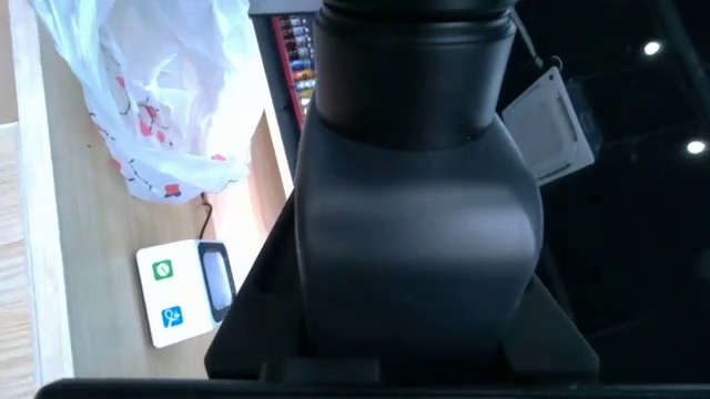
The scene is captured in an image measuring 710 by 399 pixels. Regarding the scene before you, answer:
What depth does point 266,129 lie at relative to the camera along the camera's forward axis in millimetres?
667

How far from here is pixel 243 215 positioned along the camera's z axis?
2.047ft

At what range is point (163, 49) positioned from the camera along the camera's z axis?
1.377 feet

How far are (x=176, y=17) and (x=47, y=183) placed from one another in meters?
0.28

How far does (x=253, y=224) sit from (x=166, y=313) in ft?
0.95

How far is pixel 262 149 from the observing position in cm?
65.8

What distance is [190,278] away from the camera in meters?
0.35

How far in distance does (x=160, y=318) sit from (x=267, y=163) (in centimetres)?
36.1

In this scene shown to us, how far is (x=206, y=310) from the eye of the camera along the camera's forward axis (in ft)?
1.16

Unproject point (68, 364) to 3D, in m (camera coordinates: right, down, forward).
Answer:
(-0.177, 0.101, 0.224)

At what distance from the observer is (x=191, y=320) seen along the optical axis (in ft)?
1.14

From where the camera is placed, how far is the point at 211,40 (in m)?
0.42

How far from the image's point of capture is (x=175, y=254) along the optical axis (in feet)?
1.16

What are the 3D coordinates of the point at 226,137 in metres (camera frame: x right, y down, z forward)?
(-0.178, -0.087, 0.508)

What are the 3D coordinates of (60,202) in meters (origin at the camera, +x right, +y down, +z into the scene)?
(-0.208, 0.001, 0.256)
